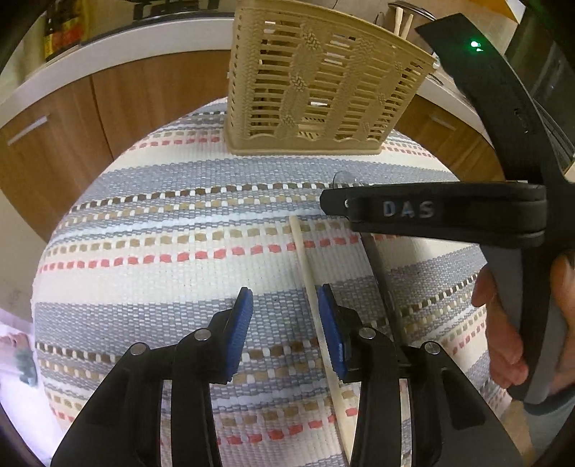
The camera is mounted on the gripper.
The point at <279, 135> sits nineteen centimetres from the camera.
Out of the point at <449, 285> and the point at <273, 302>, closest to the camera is the point at <273, 302>.
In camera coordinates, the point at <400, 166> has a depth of twenty-four centimetres.
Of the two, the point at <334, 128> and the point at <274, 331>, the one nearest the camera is the point at <274, 331>.
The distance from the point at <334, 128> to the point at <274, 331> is eighteen centimetres.
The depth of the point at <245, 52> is eleven centimetres.
